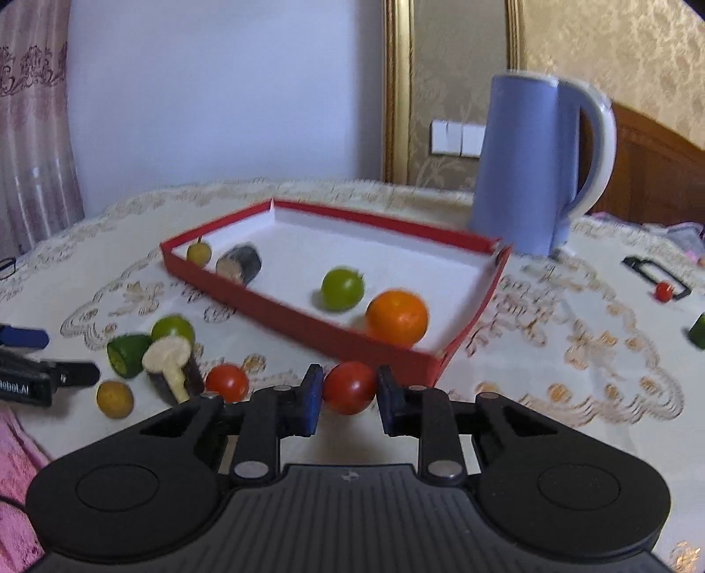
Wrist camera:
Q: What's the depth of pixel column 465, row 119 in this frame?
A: 78.2 centimeters
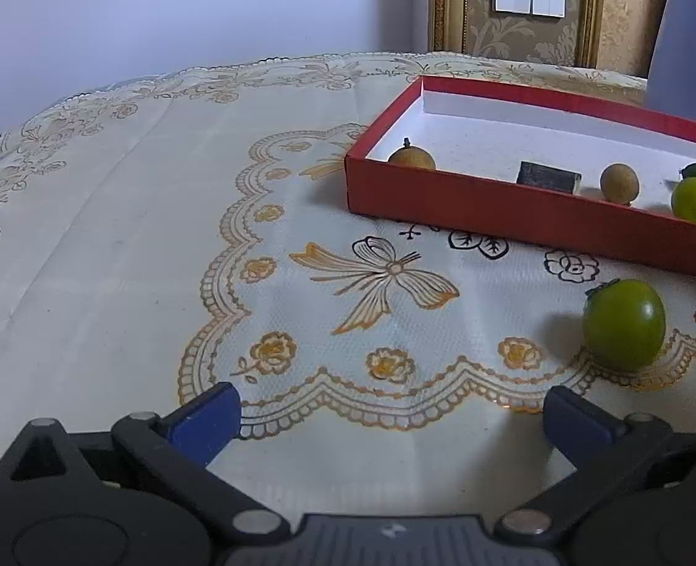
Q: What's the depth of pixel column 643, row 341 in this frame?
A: 14.1 centimeters
